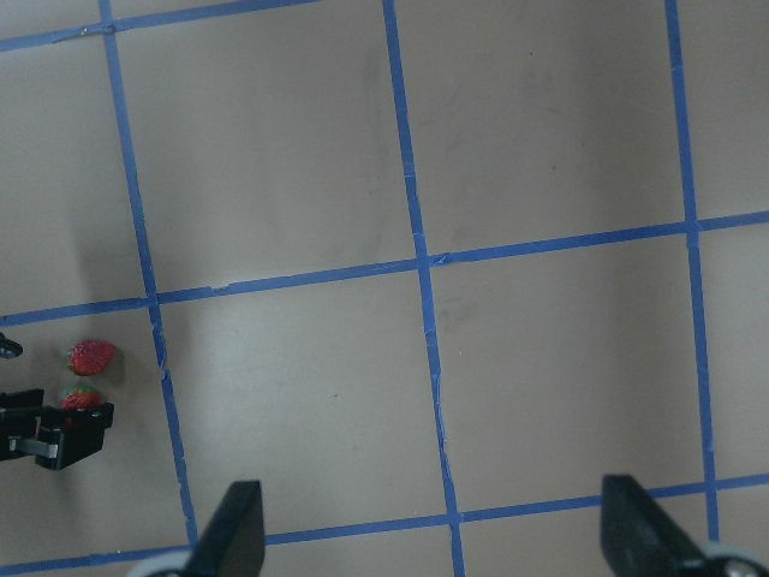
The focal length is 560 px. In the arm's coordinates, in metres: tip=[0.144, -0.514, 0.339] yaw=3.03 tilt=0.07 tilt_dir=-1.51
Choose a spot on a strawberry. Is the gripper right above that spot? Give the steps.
Strawberry: at (89, 357)
Where the gripper would land: (409, 342)
Error right in the picture ≈ -0.274 m
Error up in the picture ≈ -0.006 m
Picture right, in the arm's axes = (cos(yaw), sin(yaw)) = (cos(3.03), sin(3.03)) = (-0.994, 0.111)
Picture up, in the arm's axes = (-sin(yaw), cos(yaw)) = (-0.111, -0.994)
Move = error right × picture right + error up × picture up = -0.274 × (-0.994, 0.111) + (-0.006) × (-0.111, -0.994) = (0.273, -0.024) m
Goal = tip + move = (0.144, -0.514) + (0.273, -0.024) = (0.417, -0.538) m
Length of the move = √(0.273² + (-0.024)²) = 0.274 m
Lined up (within 0.02 m)? 0.274 ≥ 0.02, so no
